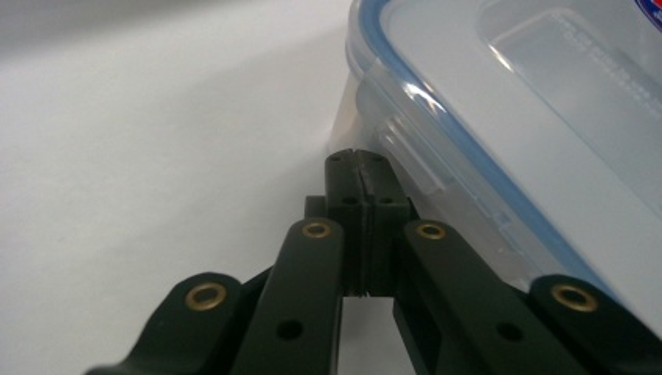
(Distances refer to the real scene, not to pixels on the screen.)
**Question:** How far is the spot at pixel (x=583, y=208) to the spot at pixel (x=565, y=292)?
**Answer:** Roughly 4.6 inches.

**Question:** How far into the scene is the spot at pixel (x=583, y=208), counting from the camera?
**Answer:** It's about 6.0 inches away.

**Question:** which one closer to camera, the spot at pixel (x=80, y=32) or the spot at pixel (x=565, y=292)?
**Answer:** Looks like the spot at pixel (x=565, y=292).

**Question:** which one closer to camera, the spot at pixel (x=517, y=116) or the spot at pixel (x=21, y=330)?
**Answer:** The spot at pixel (x=21, y=330).

